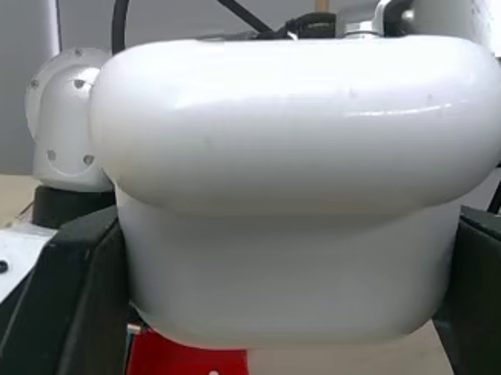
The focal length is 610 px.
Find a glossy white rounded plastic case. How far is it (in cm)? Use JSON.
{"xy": [291, 175], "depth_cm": 7.3}
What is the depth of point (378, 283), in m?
0.087
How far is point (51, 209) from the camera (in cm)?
28.4
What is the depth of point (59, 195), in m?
0.282
